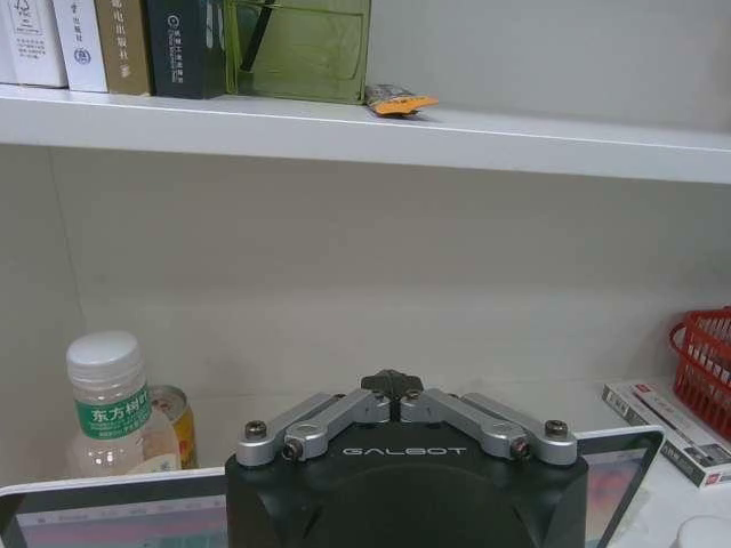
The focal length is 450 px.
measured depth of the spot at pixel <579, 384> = 62.7 cm
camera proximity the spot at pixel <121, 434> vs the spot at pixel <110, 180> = The spot at pixel <121, 434>
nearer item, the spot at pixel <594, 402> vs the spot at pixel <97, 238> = The spot at pixel <97, 238>
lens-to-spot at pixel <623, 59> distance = 45.3 cm
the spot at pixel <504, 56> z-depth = 43.1 cm
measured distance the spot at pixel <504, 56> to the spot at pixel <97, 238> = 43.2 cm
